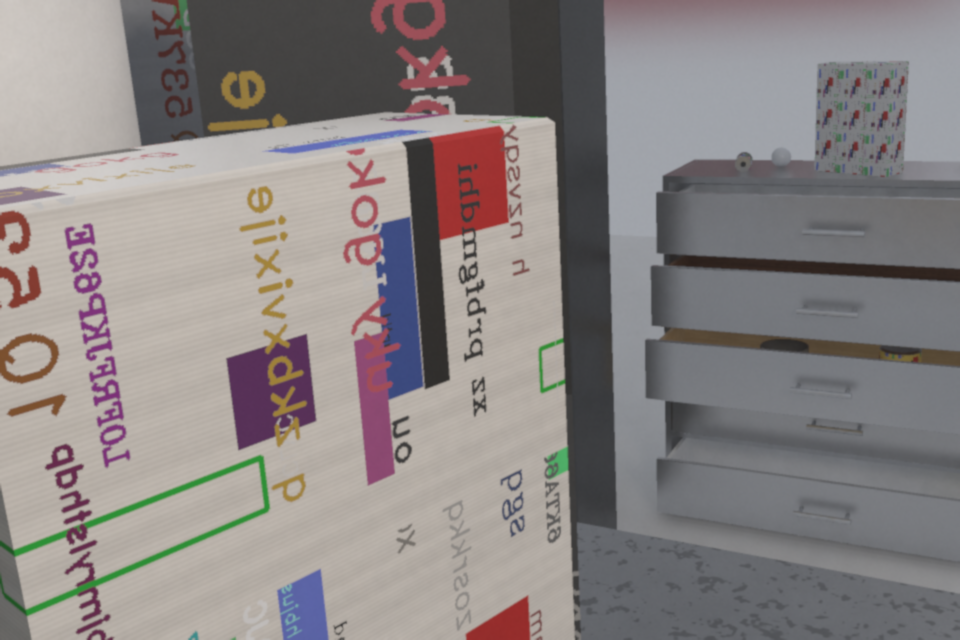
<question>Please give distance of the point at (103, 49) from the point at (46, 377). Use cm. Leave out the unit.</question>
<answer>8.0</answer>
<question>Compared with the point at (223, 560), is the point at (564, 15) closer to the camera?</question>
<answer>no</answer>
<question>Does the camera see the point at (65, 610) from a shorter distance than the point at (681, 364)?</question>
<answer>yes</answer>
